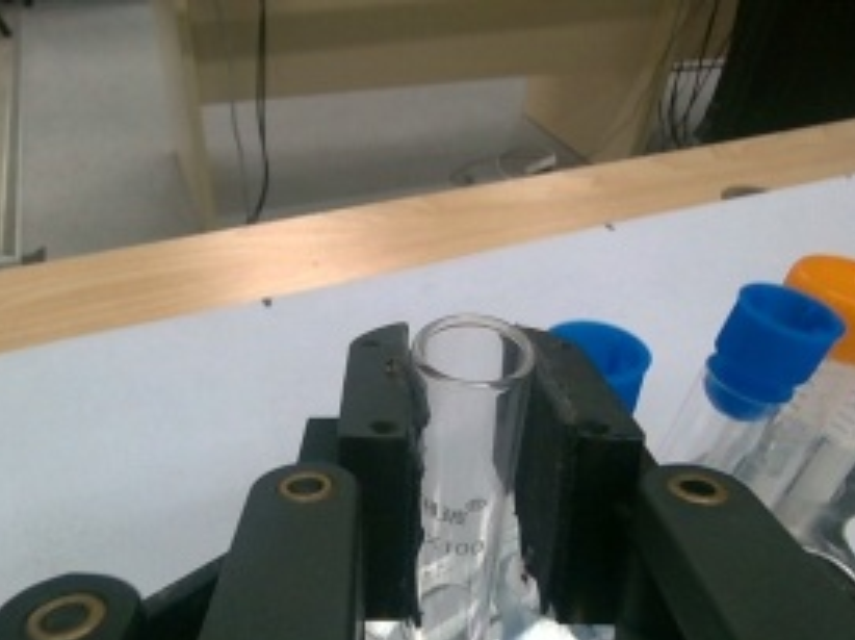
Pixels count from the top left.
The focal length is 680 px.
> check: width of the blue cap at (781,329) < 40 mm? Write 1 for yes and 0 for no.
1
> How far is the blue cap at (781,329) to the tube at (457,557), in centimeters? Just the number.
6.2
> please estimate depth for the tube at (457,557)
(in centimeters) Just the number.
9.2
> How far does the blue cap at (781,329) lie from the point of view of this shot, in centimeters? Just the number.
10.4
